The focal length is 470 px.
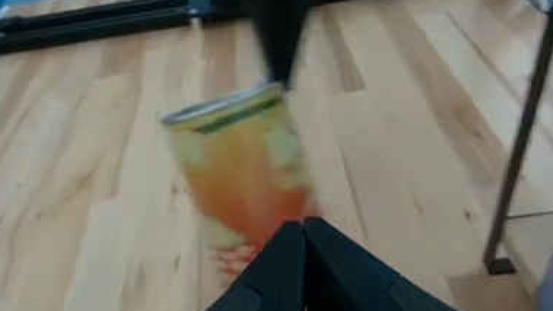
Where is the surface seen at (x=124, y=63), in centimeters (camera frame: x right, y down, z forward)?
(-18.9, -11.4, 58.0)

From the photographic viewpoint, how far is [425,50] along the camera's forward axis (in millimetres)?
525

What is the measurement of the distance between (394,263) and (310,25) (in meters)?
0.366

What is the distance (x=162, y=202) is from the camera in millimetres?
392

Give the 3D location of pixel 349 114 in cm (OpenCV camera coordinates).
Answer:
(6.9, -3.9, 45.4)

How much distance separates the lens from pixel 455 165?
0.388m

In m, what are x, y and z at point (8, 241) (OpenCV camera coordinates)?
(-0.220, 0.070, 0.374)

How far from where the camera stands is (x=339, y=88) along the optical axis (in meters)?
0.490

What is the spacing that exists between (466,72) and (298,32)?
1.005ft

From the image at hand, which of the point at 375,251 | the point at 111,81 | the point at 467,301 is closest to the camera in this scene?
the point at 467,301

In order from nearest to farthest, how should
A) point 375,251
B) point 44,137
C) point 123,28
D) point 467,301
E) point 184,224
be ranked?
point 467,301 → point 375,251 → point 184,224 → point 44,137 → point 123,28

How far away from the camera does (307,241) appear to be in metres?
0.092

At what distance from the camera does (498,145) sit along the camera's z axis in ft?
1.316

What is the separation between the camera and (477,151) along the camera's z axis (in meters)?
0.399

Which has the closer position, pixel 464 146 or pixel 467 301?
pixel 467 301

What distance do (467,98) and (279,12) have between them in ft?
0.939

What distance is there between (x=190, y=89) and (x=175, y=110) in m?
0.039

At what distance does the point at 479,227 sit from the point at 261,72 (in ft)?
0.938

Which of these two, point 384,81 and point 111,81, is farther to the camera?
point 111,81

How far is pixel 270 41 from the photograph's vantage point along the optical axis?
0.237 m

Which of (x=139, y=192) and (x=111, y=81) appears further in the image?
(x=111, y=81)

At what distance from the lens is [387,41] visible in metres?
0.549

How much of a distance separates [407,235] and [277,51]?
176mm
